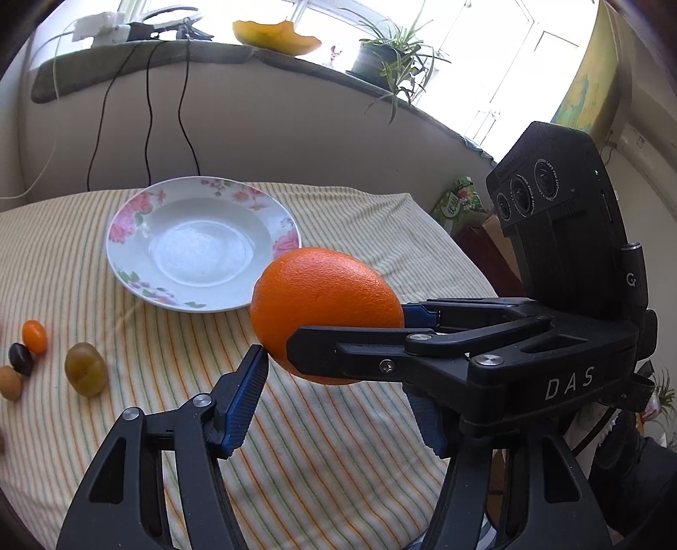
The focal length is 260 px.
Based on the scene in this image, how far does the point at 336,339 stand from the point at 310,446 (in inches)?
4.06

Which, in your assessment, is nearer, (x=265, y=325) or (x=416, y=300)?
(x=265, y=325)

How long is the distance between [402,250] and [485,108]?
1982 mm

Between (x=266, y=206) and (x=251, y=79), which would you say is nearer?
(x=266, y=206)

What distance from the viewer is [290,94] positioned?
380mm

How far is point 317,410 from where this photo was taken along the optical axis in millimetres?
164

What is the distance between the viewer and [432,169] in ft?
2.30

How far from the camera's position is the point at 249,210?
256 millimetres

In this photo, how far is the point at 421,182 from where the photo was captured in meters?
0.73

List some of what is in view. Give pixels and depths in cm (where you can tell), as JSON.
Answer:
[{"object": "green fruit", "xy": [85, 368]}, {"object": "striped tablecloth", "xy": [339, 444], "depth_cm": 15.2}]

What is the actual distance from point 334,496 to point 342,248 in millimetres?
251

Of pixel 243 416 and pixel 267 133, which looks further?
pixel 267 133

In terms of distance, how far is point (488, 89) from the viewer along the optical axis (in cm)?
128.3

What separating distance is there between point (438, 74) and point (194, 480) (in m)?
1.81

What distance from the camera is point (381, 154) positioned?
0.59m

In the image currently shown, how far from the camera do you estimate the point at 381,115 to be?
1.629 ft

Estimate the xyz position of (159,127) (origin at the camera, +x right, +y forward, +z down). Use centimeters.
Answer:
(-28.6, 30.1, -25.4)

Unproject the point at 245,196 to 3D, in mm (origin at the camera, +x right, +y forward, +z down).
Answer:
(-95, 259, -92)
